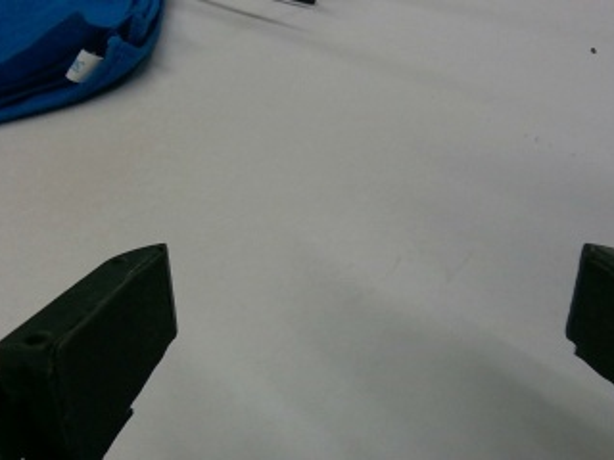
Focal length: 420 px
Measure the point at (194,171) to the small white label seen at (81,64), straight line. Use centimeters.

11.5 cm

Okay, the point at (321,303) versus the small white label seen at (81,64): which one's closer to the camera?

The point at (321,303)

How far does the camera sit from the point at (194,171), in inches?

7.8 in

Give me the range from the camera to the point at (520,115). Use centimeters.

17.3 cm

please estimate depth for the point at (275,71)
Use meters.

0.233 m

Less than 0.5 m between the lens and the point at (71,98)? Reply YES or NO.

YES

